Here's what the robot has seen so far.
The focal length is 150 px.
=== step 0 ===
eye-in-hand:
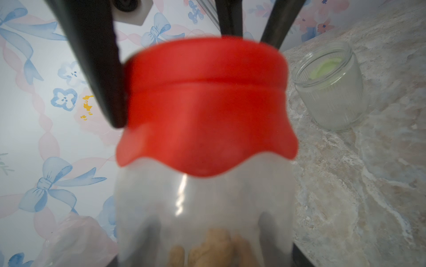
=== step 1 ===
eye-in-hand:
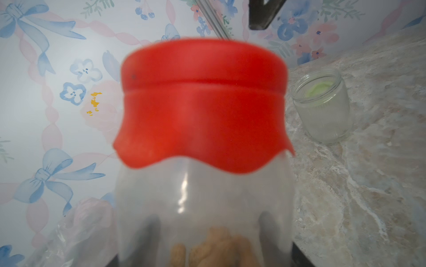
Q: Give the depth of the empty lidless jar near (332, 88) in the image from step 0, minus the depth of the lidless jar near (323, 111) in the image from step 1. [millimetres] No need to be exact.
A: -49 mm
